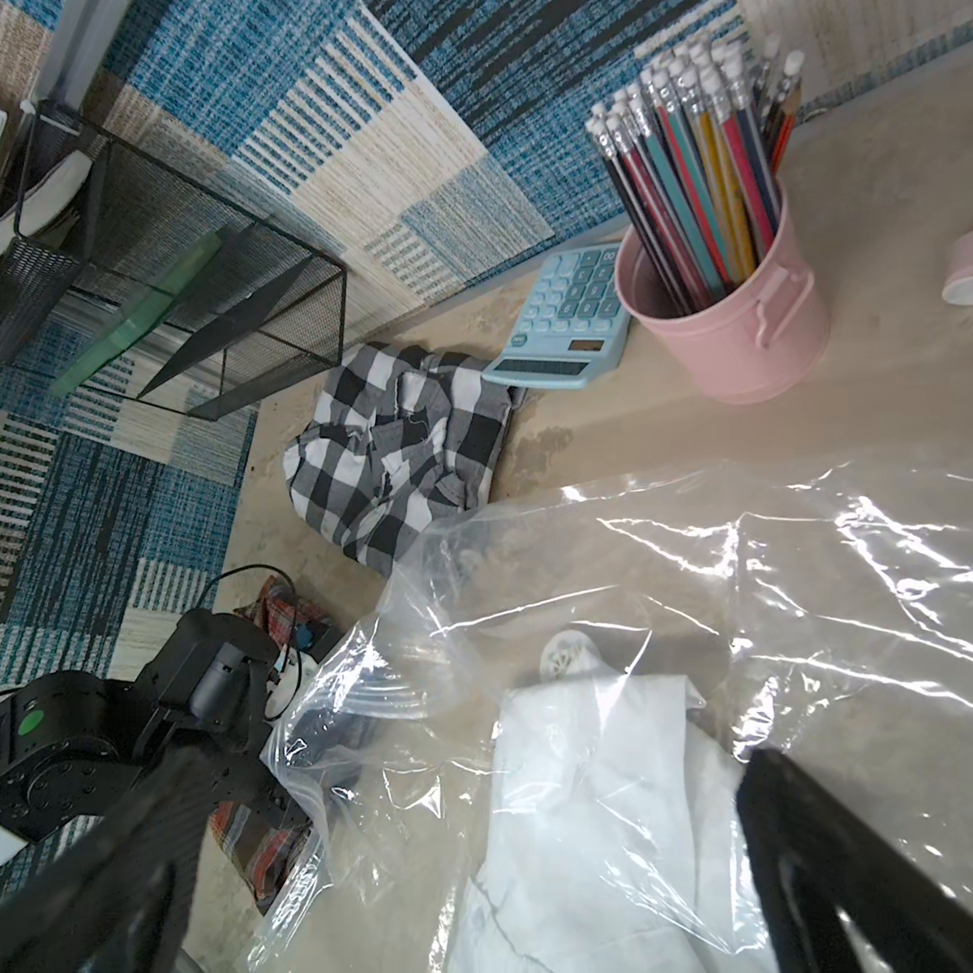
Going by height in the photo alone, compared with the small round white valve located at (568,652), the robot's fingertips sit lower.
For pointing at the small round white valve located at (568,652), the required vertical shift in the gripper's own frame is down.
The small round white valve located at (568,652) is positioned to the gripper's right.
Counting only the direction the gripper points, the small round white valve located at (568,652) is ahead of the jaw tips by 0.254 meters.
